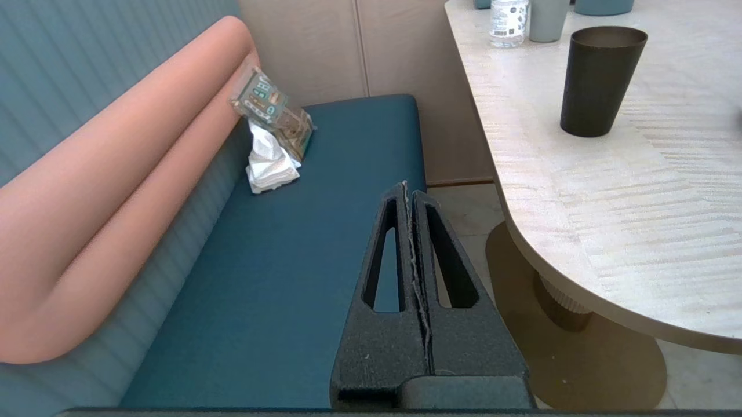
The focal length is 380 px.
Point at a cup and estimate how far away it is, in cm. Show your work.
Location: (599, 79)
Edge pixels: (595, 137), (610, 26)
Apparent span = √((610 - 595)² + (137 - 26)²) = 112 px
True span ≈ 13.3 cm
Depth = focal length · true span / apparent span = 380 · 13.3 / 112 = 45.1 cm
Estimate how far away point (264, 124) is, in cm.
100.7
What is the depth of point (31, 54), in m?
0.502
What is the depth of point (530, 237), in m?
0.366
